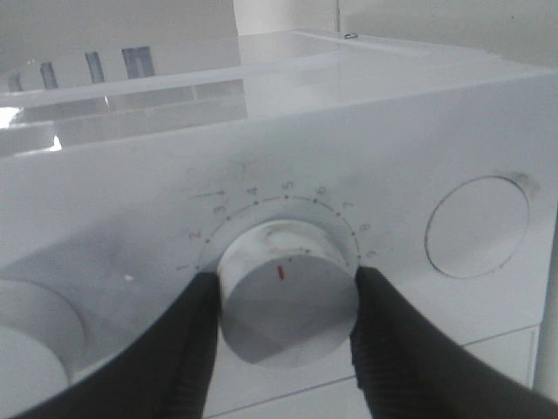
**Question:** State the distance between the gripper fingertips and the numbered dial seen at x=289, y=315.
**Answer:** Approximately 1.4 centimeters.

